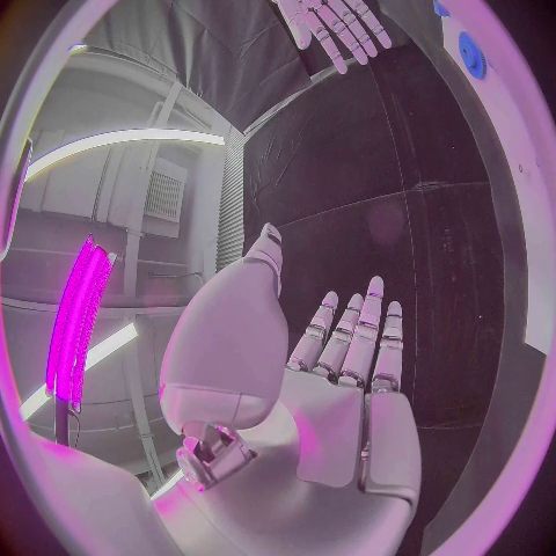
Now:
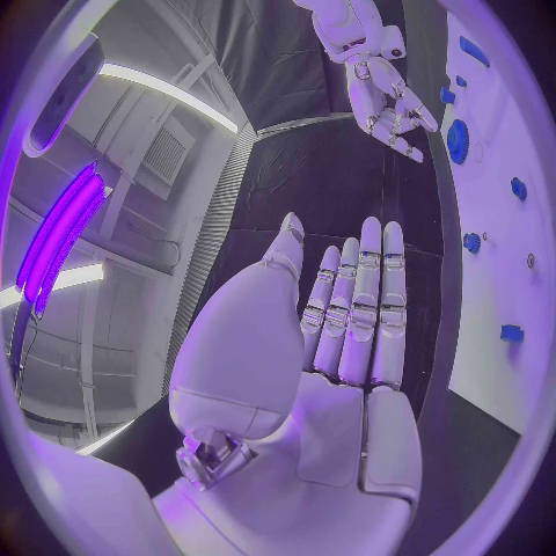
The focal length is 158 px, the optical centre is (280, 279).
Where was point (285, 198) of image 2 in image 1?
[292, 184]
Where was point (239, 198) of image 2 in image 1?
[245, 205]
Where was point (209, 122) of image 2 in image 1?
[194, 146]
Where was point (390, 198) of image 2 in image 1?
[402, 139]
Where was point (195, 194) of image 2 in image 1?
[202, 219]
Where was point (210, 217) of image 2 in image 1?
[223, 235]
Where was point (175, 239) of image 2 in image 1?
[196, 269]
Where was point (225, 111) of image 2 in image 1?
[206, 129]
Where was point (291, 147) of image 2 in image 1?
[282, 131]
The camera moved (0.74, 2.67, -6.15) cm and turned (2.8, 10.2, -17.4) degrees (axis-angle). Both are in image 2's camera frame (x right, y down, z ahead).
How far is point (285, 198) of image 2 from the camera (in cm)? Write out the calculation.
In image 1: (292, 184)
Lens distortion: too large to triangulate
Depth ≈ 96.3 cm
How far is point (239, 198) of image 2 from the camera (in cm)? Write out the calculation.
In image 1: (245, 205)
Lens distortion: too large to triangulate
Depth ≈ 118.3 cm
